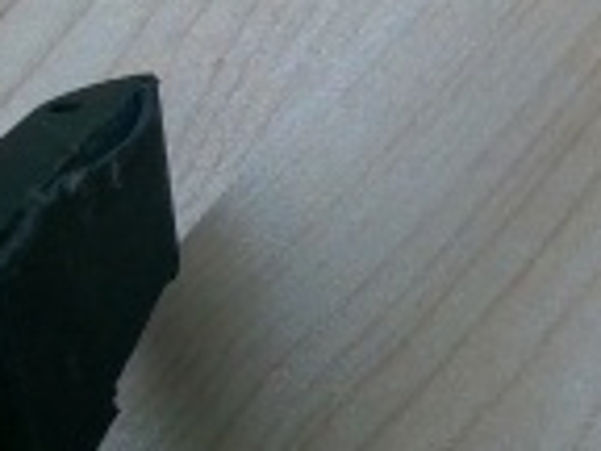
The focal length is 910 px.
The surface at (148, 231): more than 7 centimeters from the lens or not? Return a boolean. True
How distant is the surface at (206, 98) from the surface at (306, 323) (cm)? Around 3.1 centimeters.
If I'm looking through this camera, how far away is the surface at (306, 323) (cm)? Around 10.2 centimeters.
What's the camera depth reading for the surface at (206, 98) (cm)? Around 11.4 centimeters.
